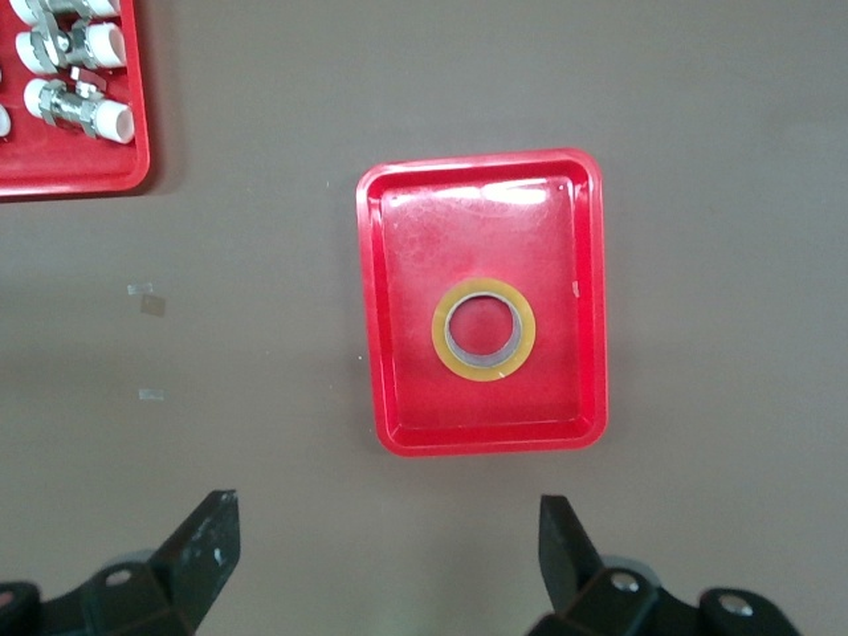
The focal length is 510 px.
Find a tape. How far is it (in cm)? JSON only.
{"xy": [481, 367], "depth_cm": 57.5}
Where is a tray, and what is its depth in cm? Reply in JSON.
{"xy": [448, 225], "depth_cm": 58.5}
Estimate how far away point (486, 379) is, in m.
0.572
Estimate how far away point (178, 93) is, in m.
0.580
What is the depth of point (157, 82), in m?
0.579
